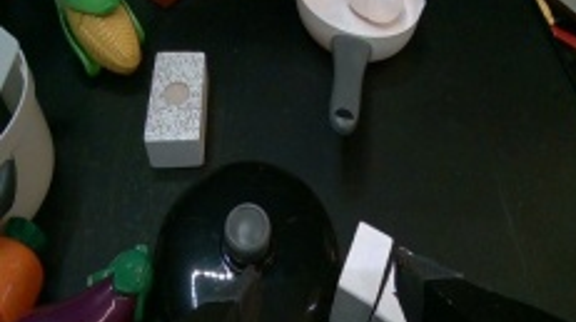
<question>On a centred gripper, which side is a bumper pad against the eggplant at 88,318 least needed, left or right?</question>
<answer>right</answer>
<question>Tap the eggplant at 88,318 on its left side, camera view. Does the eggplant at 88,318 end up farther or closer, relative to the white block at 175,106?</question>
<answer>closer</answer>
<question>A scan reads the image's pixels row by row starting from the top. Which does it reach first, the eggplant at 88,318 or the white block at 175,106?</question>
<answer>the white block</answer>
<question>If the camera fired its flash, would the eggplant at 88,318 catch more of that light than the white block at 175,106?</question>
<answer>yes</answer>
<question>Which side should I shove the white block at 175,106 from, right or left, so it slides out of the frame across the more distant side edge?</question>
<answer>left</answer>
<question>If they were matching objects, which would take up more pixels in this wrist-camera shot, the eggplant at 88,318 or the white block at 175,106?</question>
<answer>the eggplant</answer>
